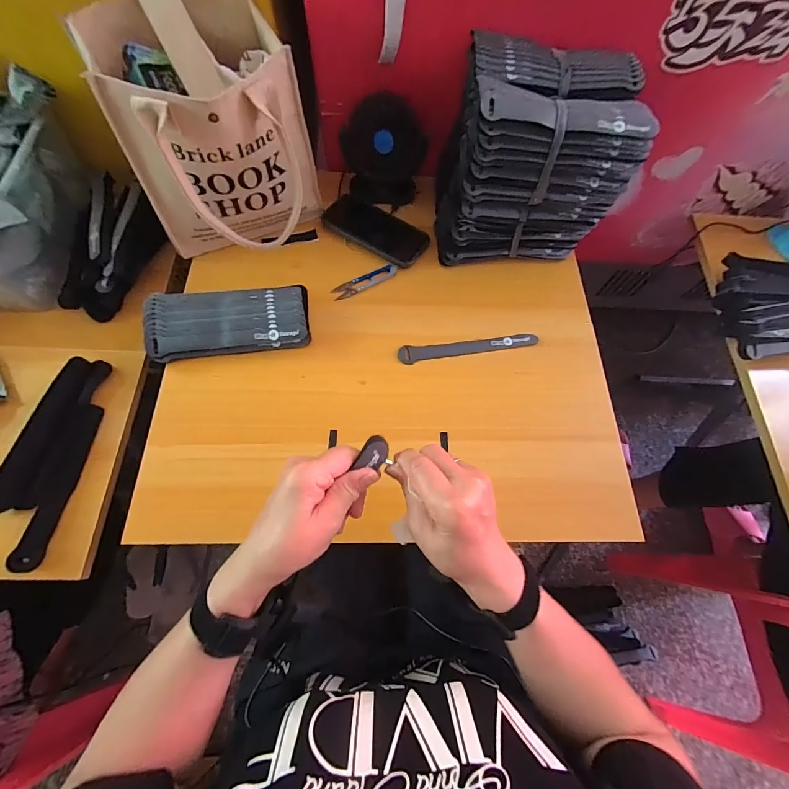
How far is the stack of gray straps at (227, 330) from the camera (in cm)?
48.0
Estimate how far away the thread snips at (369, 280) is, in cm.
53.2
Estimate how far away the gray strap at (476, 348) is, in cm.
49.8
